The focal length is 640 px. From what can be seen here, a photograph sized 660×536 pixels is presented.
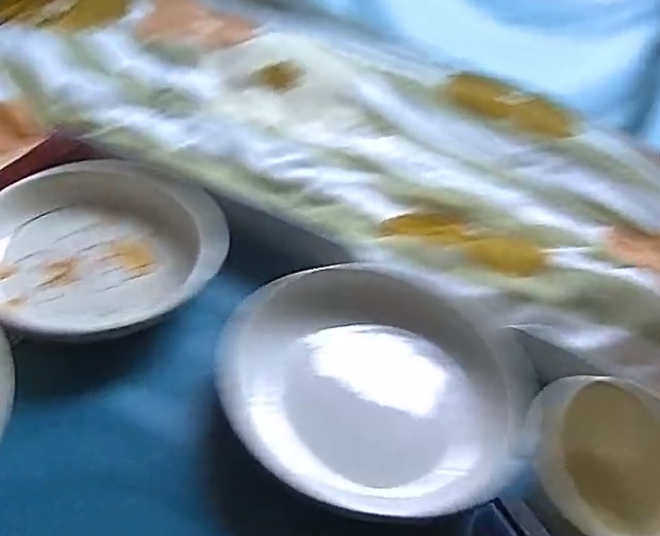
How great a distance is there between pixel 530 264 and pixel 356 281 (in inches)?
16.24

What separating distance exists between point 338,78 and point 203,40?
267mm

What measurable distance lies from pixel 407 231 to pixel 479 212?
5.35 inches

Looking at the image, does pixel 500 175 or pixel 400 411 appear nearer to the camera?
pixel 400 411

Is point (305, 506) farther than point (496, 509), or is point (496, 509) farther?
point (305, 506)

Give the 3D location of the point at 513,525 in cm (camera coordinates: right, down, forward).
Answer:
(3.4, 4.3, 10.0)

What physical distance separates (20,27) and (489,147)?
0.842m

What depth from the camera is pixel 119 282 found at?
1.316 ft

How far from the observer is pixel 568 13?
4.569 feet

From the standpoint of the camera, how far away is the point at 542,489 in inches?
11.97

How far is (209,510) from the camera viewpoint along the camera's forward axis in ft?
0.988

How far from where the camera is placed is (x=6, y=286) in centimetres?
38.4

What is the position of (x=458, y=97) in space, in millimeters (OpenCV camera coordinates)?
(244, -312, 1121)

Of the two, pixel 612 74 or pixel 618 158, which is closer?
pixel 618 158

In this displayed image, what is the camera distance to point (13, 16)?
1006 mm

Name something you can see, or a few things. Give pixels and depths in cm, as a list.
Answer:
- cream duck plate (89, 248): 42.8 cm
- plain white plate (368, 393): 37.5 cm

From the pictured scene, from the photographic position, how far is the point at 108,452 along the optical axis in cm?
31.3

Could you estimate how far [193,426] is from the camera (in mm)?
338
